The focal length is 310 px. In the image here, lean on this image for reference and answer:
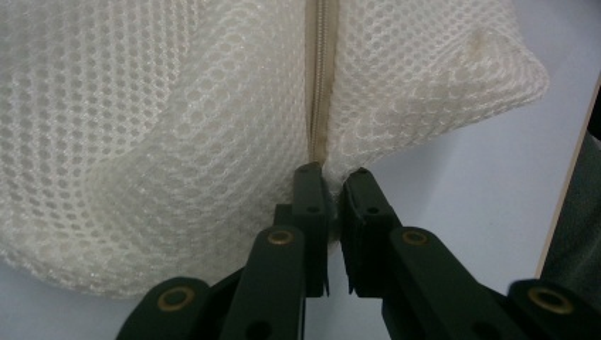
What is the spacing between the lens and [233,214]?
10.3 centimetres

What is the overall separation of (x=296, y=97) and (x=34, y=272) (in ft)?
0.330

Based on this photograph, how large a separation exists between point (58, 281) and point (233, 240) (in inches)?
1.99

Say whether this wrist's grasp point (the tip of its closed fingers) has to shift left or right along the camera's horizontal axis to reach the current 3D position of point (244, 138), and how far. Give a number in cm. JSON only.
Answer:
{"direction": "left", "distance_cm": 2.8}

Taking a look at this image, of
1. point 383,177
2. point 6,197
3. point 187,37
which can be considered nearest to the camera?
point 6,197

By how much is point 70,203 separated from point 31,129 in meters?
0.024

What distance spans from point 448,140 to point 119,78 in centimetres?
17.9

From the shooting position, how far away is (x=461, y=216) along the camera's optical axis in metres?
0.184

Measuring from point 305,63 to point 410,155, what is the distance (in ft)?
0.291

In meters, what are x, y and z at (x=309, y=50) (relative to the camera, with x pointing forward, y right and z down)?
(0.129, 0.004, -0.050)

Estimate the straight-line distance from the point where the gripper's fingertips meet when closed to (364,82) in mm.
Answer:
49

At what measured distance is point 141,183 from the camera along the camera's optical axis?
3.60 inches

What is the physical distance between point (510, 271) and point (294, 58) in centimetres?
18.3

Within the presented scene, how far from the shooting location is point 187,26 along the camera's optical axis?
121mm

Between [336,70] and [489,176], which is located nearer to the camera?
[336,70]

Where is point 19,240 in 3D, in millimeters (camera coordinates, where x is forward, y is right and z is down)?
(85, -79, 20)

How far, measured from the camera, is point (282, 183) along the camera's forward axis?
118 millimetres

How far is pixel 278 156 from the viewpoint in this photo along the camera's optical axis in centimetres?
11.4

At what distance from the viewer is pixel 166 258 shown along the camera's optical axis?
9.7cm

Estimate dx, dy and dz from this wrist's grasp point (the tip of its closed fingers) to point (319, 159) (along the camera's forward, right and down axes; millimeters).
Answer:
(21, -1, -12)

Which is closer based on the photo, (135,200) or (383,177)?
(135,200)

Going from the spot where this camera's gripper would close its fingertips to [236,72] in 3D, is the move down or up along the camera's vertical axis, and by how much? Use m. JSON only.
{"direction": "up", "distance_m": 0.038}

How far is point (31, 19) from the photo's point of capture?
3.46 inches

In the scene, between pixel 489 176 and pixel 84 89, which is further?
pixel 489 176

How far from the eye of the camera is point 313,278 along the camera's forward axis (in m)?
0.082

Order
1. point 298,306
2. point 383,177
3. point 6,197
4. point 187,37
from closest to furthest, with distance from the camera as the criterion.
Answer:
point 298,306 → point 6,197 → point 187,37 → point 383,177

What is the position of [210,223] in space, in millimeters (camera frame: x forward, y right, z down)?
(99, -29, 17)
